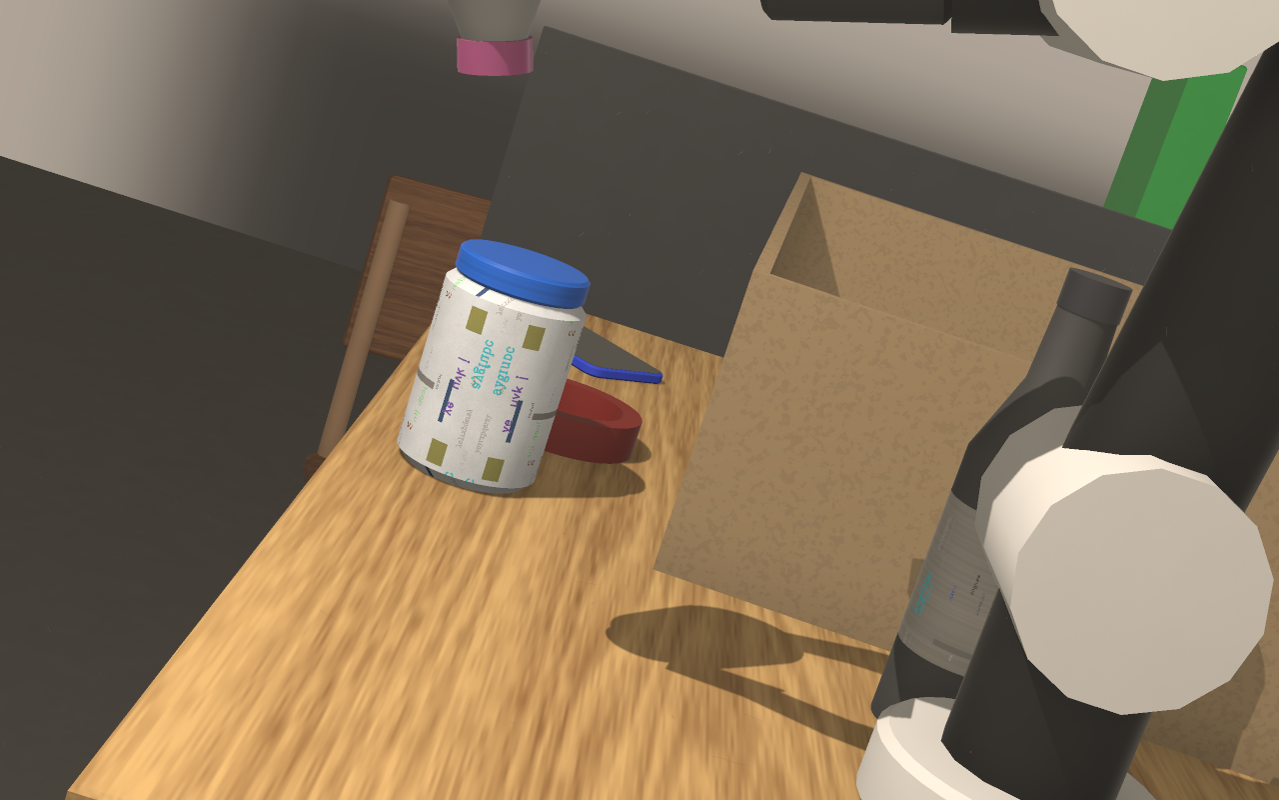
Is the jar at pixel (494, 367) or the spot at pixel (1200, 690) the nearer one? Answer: spot at pixel (1200, 690)
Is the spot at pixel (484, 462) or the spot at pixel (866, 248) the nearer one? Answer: spot at pixel (484, 462)
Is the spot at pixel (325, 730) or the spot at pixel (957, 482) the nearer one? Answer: spot at pixel (325, 730)
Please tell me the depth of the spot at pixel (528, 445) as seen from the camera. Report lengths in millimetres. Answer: 1034
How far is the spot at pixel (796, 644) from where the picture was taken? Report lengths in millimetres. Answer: 958
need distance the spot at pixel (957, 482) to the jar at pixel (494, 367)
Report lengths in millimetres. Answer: 271
